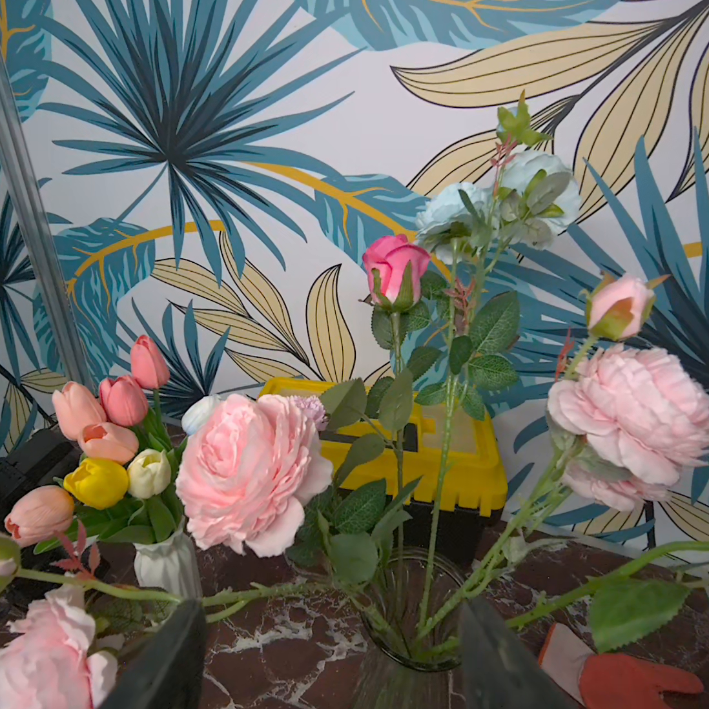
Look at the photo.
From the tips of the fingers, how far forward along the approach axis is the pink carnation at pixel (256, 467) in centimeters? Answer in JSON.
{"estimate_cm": 9.3}
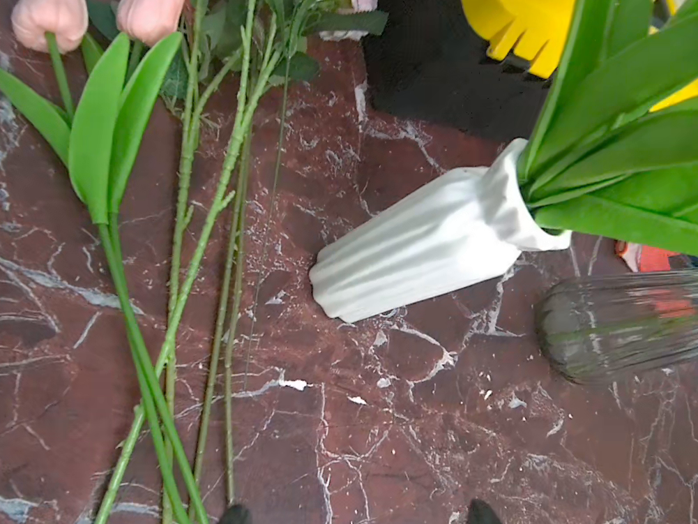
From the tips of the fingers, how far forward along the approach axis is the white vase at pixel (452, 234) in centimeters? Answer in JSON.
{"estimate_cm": 15.5}
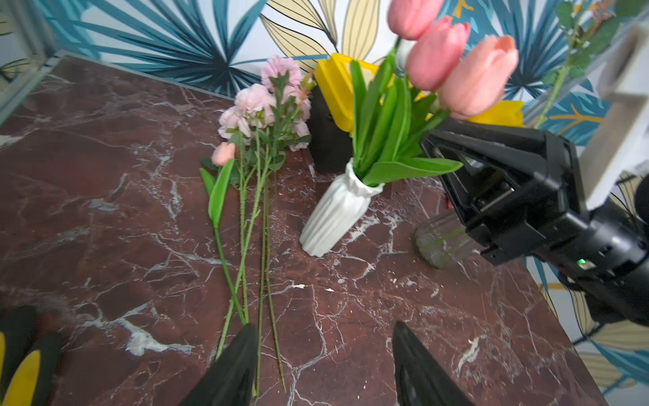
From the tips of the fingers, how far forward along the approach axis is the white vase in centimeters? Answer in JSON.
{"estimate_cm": 20.0}
